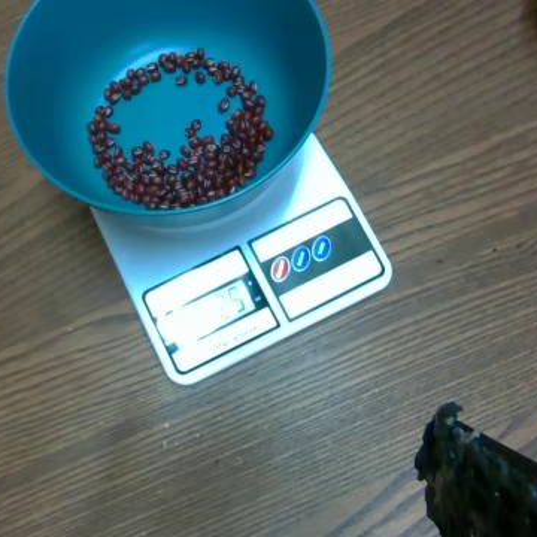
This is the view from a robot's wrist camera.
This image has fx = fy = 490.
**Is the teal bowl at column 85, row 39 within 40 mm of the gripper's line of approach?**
No.

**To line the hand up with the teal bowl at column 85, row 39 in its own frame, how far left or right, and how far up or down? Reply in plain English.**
The alignment correction needed for the teal bowl at column 85, row 39 in the tool frame is 67 mm left and 69 mm up.

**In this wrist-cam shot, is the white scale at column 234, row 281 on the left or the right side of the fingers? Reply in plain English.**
To reach the white scale at column 234, row 281, the hand has to go right.

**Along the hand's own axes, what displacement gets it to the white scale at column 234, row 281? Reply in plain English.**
Using the gripper's own axes, the move from the fingertips to the white scale at column 234, row 281 is 22 mm right, 64 mm down and 192 mm forward.

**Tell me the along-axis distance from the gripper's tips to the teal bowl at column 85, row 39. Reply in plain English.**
Ignoring sideways offset, the teal bowl at column 85, row 39 is ahead of the fingertips along the gripper's pointing direction by 249 mm.

